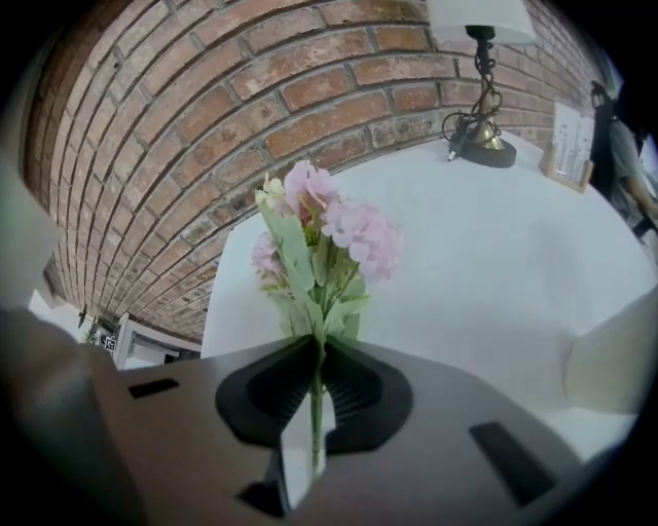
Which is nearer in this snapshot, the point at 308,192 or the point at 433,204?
the point at 308,192

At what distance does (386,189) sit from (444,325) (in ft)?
0.615

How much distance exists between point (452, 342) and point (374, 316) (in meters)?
0.065

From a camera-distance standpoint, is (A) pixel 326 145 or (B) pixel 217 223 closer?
(A) pixel 326 145

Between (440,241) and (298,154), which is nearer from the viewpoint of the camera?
(440,241)

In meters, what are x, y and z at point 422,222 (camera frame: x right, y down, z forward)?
(0.110, -0.045, 0.154)

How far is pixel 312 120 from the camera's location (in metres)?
0.204

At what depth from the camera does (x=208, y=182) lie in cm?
24.0

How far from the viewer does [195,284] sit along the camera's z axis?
1.476 feet

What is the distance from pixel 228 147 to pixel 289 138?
0.349 ft

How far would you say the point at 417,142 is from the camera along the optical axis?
0.247 meters

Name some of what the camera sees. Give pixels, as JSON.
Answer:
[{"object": "green stem", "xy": [314, 410]}]

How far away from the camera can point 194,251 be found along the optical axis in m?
0.352

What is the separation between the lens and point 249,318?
0.553ft

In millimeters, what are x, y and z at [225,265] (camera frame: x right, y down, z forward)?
(-175, 5, 252)

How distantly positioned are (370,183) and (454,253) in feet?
0.538

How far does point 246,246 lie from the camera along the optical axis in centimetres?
25.8

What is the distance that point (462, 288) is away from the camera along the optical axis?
0.105 meters
